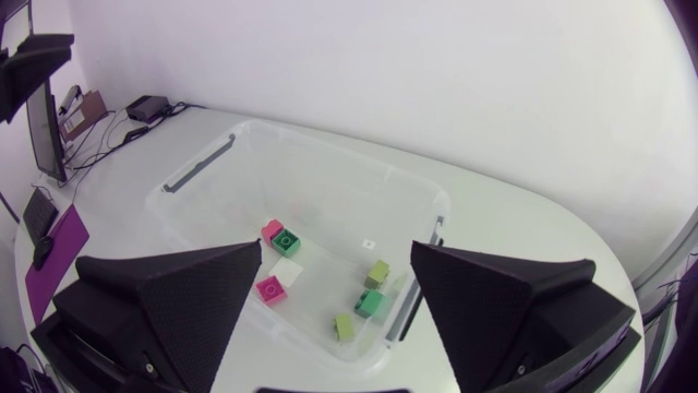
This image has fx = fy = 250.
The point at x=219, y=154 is 15.8 centimeters above the tabletop.
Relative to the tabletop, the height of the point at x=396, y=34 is 26.3 centimeters.
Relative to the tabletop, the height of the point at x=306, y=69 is 15.8 centimeters.
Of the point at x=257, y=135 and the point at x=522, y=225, the point at x=522, y=225 is lower.
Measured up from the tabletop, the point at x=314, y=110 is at 4.9 centimeters.
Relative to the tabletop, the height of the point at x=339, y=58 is 19.3 centimeters.
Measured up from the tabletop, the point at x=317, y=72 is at 15.4 centimeters.
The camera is 34.2 centimeters above the tabletop.
